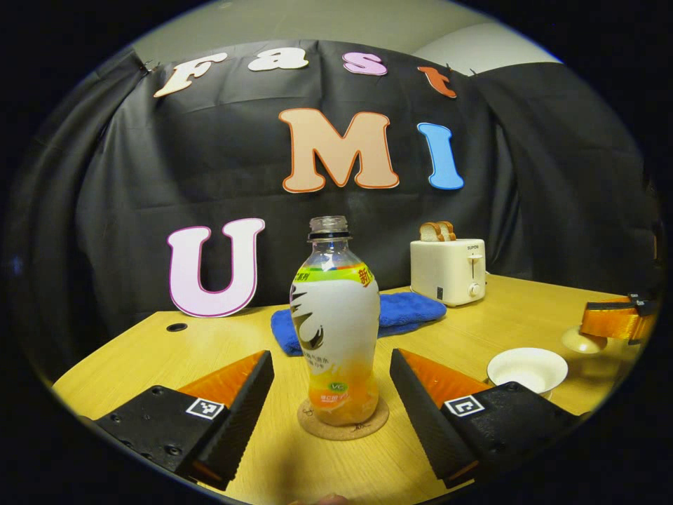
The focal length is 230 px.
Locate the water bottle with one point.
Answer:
(336, 322)

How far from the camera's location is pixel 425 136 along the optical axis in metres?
0.706

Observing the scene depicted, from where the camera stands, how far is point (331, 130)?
61.8 centimetres

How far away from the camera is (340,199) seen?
26.38 inches

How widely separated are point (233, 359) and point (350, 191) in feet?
1.953

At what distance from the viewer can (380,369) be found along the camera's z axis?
27.3 centimetres

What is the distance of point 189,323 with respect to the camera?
1.469 ft

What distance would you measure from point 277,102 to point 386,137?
402mm

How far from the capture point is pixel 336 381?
0.457ft

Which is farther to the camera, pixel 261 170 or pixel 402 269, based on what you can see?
pixel 402 269

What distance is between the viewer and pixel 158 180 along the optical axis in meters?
0.525

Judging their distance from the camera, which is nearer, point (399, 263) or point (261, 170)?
point (261, 170)

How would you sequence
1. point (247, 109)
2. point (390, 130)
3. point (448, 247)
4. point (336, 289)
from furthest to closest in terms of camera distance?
point (390, 130)
point (247, 109)
point (448, 247)
point (336, 289)

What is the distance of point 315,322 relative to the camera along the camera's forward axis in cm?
13.1

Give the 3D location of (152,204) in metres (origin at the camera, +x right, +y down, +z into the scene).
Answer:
(-0.585, -0.177, 0.523)

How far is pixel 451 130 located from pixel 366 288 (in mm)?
979

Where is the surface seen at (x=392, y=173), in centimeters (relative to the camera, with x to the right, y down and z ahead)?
(18.7, -30.0, 69.3)

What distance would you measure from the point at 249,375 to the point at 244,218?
23.42 inches
